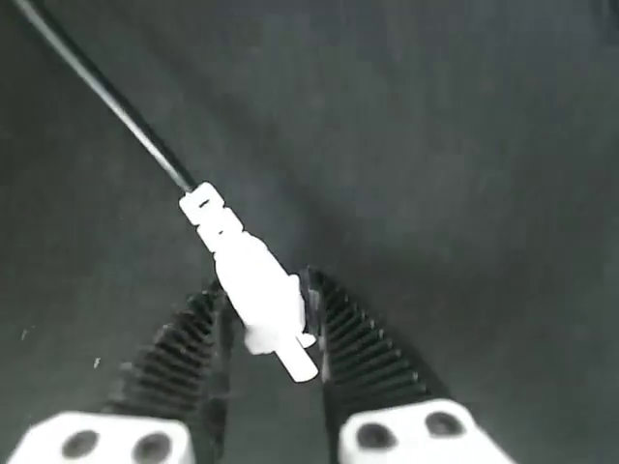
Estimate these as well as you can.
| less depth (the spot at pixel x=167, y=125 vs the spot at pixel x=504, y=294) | the spot at pixel x=167, y=125 |
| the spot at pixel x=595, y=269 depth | 154 mm |
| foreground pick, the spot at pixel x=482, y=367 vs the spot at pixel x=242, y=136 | the spot at pixel x=242, y=136 |
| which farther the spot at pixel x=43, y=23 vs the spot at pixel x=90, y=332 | the spot at pixel x=90, y=332 |
